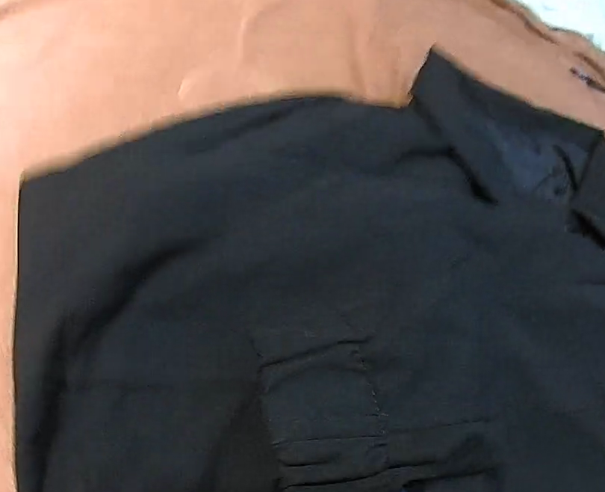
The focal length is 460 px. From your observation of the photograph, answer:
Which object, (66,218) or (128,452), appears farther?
(66,218)

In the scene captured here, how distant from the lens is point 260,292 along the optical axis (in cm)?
14.9

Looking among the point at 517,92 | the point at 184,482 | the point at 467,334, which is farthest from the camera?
the point at 517,92

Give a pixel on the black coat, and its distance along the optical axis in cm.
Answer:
[340, 274], 15.6 cm

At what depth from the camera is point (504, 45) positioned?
0.419 metres

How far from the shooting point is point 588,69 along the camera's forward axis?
0.501 meters

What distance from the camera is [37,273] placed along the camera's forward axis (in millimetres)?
143

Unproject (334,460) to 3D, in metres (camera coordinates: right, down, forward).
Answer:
(0.008, 0.057, 0.115)

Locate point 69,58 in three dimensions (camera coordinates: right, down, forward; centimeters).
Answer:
(-14.1, -12.4, 24.1)

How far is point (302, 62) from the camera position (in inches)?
11.26

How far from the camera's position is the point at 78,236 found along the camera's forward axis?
0.151m

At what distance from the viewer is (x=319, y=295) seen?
0.492ft

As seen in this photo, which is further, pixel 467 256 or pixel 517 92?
pixel 517 92

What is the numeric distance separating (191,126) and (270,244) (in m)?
0.077

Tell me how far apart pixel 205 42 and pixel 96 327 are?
21.2 cm

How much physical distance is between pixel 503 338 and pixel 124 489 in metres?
0.138

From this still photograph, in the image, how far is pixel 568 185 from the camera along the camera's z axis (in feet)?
0.905

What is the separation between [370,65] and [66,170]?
0.212 m
